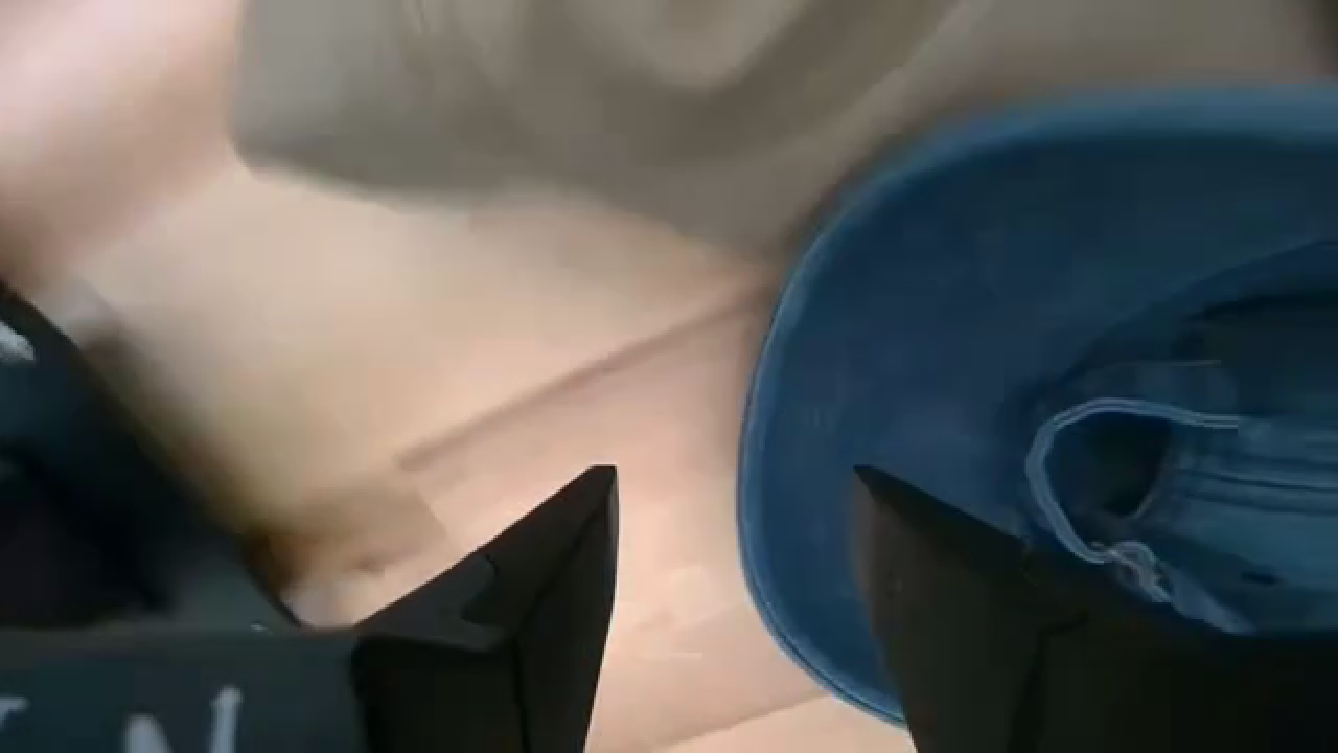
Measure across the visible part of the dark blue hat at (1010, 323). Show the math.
True size ≈ 14.6 cm
Opposite edges: (749, 579), (1247, 93)
Size in the image = √((1247 - 749)² + (579 - 93)²) = 696 px
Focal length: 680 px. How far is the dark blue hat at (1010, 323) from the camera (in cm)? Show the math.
Distance from the camera = focal length × true size / size in the image = 680 × 14.6 / 696 = 14.3 cm
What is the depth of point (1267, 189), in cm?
12.9
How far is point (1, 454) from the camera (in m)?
0.195
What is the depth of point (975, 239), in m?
0.147
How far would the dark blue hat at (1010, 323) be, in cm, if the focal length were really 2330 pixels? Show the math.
Distance from the camera = focal length × true size / size in the image = 2330 × 14.6 / 696 = 48.9 cm
